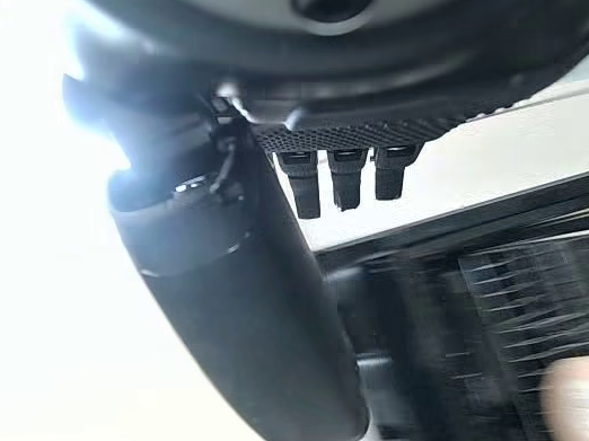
Prompt: Need depth of the spot at 371,84 from the camera. Round it.
Response: 5cm

Prompt: From the viewpoint of this shot, is the spot at 304,340 under 10cm away?
Response: yep

Prompt: does the spot at 229,97 exceed 10cm in distance from the camera
Response: nope

Prompt: Of the spot at 446,44 and the spot at 333,417, which lies nearer to the camera?
Response: the spot at 446,44

Prompt: Is the spot at 298,350 in excess of 3cm from the lens?
Response: yep

Prompt: Camera-to-spot at 464,64 range? Round it.
Response: 5cm

